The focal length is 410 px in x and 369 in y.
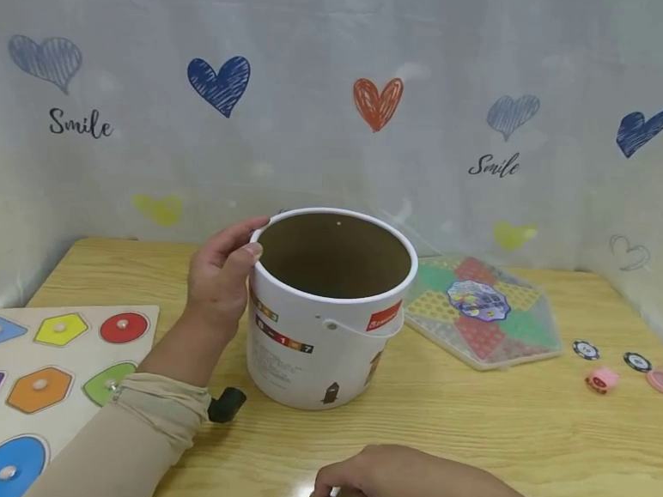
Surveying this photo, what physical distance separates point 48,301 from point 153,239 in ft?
0.62

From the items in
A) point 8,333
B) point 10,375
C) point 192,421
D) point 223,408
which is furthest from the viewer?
point 8,333

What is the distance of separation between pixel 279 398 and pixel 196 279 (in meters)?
0.20

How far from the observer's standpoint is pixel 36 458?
0.40m

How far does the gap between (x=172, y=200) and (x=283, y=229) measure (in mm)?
241

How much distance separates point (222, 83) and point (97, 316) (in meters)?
0.39

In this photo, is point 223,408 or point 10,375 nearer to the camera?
point 223,408

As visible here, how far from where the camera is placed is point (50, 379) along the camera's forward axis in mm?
471

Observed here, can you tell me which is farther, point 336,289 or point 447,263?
point 447,263

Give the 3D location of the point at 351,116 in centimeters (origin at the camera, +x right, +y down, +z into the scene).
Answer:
(2.7, -20.3, 57.2)

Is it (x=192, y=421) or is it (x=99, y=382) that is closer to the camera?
(x=192, y=421)

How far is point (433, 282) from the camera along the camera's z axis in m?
0.70

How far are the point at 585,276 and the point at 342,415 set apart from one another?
59.6 cm

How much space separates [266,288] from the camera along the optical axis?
15.21 inches

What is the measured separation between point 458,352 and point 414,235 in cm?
24.4

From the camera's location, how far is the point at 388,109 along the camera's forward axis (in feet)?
1.88

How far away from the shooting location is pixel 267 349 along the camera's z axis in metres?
0.44

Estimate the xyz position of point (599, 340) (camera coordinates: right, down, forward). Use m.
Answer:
(0.440, 0.168, 0.666)

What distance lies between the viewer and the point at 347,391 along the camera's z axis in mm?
480

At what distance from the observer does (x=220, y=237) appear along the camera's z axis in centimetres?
43.2

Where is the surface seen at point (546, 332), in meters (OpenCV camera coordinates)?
(0.340, 0.148, 0.643)

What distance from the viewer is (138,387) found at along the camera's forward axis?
0.35 m

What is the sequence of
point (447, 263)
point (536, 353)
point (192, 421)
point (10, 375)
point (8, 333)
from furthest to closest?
point (447, 263) > point (536, 353) > point (8, 333) > point (10, 375) > point (192, 421)
